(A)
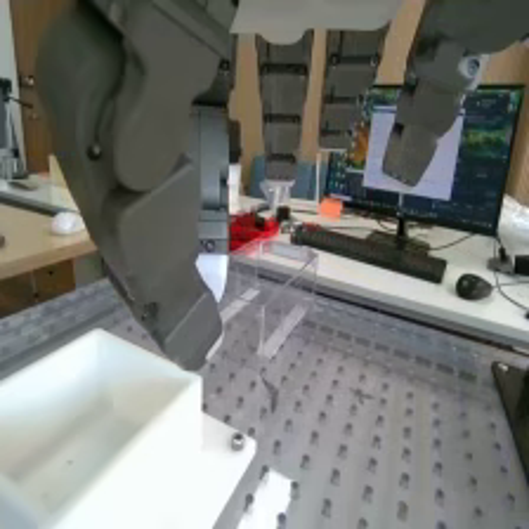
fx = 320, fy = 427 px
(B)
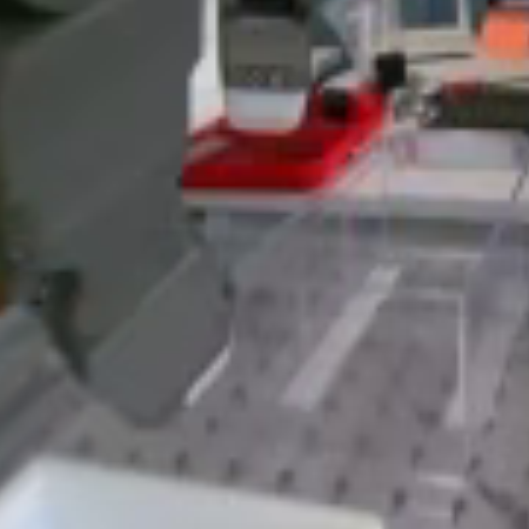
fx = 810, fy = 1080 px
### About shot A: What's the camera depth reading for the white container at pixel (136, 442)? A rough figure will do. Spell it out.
seventeen centimetres

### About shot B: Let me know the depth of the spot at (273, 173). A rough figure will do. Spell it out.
eighty-six centimetres

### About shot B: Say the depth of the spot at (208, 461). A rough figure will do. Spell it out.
thirty-five centimetres

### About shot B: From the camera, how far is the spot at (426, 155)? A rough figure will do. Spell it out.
forty-seven centimetres

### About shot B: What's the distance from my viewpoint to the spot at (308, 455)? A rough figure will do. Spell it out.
thirty-four centimetres

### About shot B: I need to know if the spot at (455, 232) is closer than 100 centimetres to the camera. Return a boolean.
true

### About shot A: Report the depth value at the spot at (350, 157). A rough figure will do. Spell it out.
one hundred twelve centimetres

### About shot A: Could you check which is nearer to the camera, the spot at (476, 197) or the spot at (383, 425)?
the spot at (383, 425)

